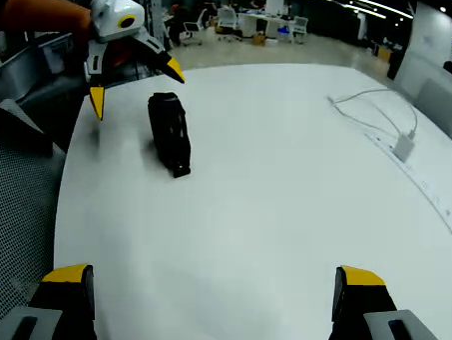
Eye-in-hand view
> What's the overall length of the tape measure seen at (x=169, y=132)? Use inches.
4.5in
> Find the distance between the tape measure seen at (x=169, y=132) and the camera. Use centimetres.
26.4cm
